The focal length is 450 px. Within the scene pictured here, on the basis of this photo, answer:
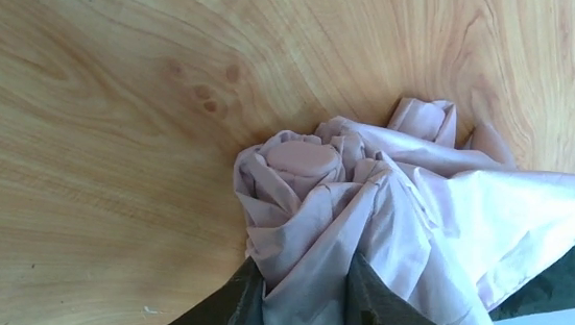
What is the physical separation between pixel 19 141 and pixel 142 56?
0.034 m

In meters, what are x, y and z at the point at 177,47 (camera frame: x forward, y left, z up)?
(0.118, 0.028, 0.029)

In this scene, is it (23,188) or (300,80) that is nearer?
(23,188)

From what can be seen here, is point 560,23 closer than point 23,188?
No

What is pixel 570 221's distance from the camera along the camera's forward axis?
18.1 centimetres

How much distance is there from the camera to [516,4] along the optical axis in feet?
0.748

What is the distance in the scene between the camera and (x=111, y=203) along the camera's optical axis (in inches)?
4.93

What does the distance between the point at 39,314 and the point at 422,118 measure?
0.516 feet

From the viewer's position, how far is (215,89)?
13.1cm

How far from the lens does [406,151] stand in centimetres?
16.5

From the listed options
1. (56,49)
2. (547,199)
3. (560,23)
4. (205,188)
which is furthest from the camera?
(560,23)

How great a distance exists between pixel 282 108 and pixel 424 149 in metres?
0.057

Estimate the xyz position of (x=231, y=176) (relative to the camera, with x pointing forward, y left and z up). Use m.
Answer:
(0.151, 0.018, -0.005)

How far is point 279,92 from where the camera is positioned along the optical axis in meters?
0.148

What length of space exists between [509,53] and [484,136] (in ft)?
0.160

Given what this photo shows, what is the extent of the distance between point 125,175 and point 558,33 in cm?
28.3

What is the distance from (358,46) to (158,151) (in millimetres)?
81

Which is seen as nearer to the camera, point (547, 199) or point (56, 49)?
point (56, 49)

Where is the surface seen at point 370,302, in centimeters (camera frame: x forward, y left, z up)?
(9.4, -1.8, -3.0)

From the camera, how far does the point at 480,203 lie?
0.552 ft

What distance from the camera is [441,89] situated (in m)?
0.218

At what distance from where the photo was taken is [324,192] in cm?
12.4

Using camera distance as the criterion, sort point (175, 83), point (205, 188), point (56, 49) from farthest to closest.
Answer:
1. point (205, 188)
2. point (175, 83)
3. point (56, 49)
